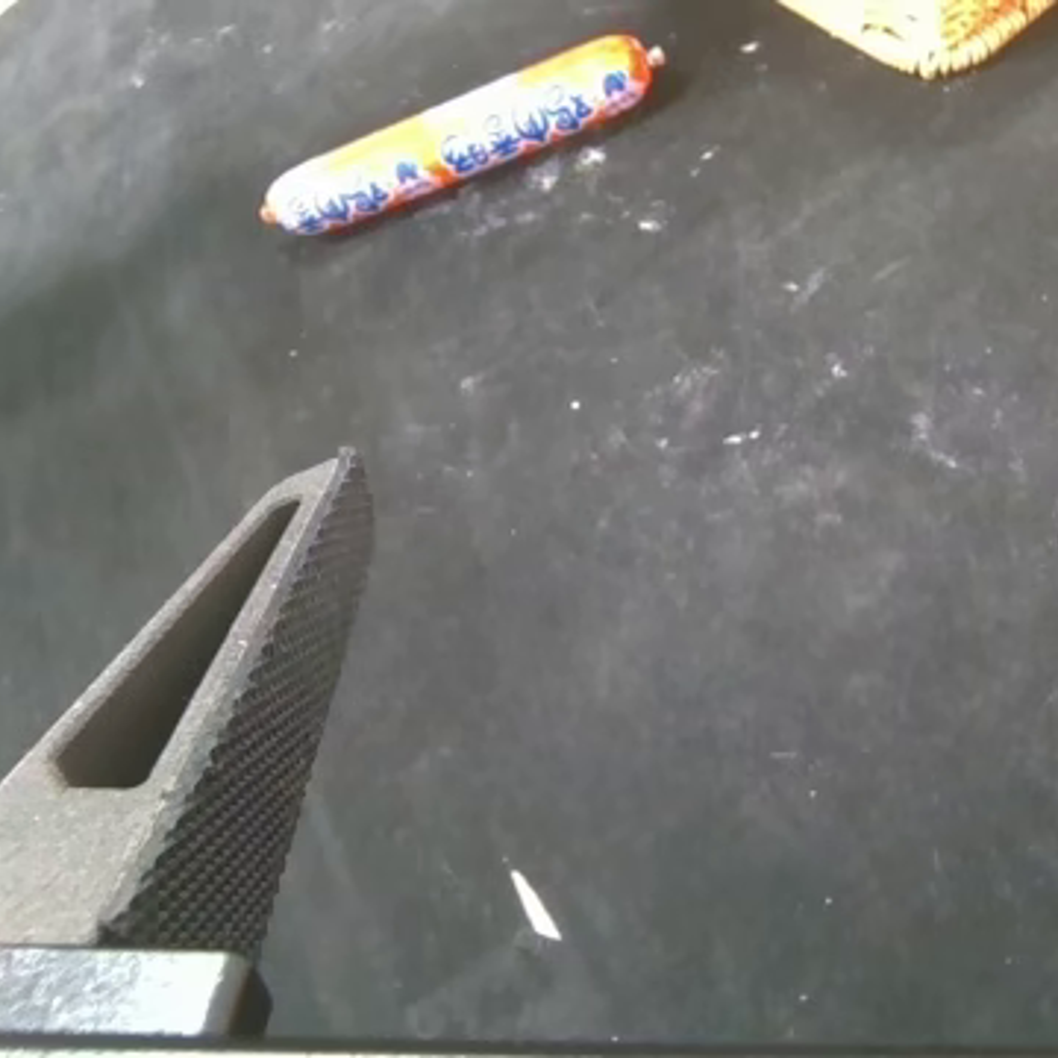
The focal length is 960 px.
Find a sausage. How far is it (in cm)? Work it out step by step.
Pixel: (583, 86)
Edge pixels: (266, 221), (662, 54)
Apparent span = sqrt((662 - 266)^2 + (221 - 54)^2) = 430 px
Actual span ≈ 17.6 cm
Depth = focal length * actual span / apparent span = 960 * 17.6 / 430 = 39.3 cm
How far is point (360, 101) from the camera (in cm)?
44.4
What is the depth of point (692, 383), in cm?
31.3
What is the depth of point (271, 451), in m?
0.362
